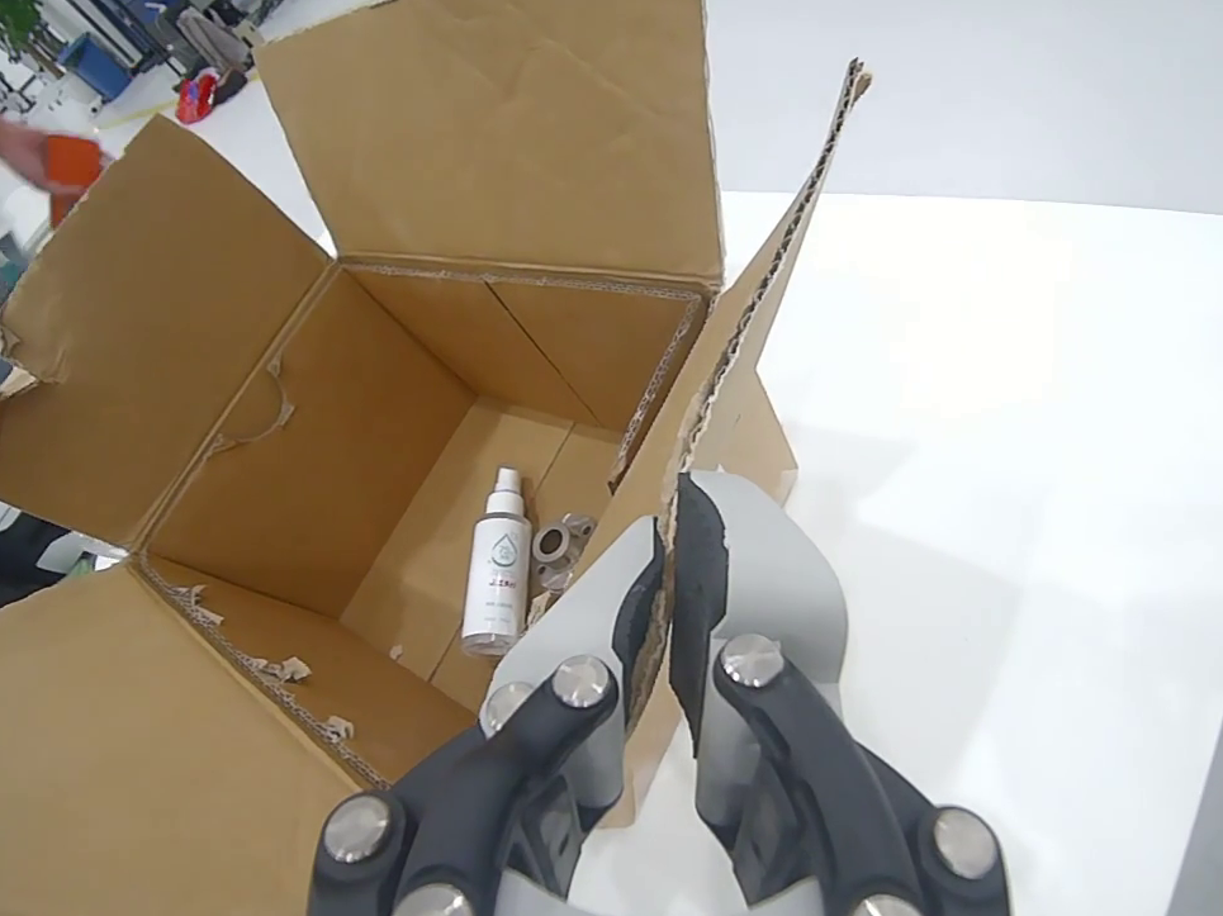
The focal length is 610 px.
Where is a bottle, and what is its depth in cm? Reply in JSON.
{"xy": [497, 579], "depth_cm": 38.4}
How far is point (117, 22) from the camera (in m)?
4.370
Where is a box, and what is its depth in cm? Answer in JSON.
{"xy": [288, 431], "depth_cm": 39.6}
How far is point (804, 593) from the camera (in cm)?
9.8
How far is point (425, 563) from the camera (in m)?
0.465
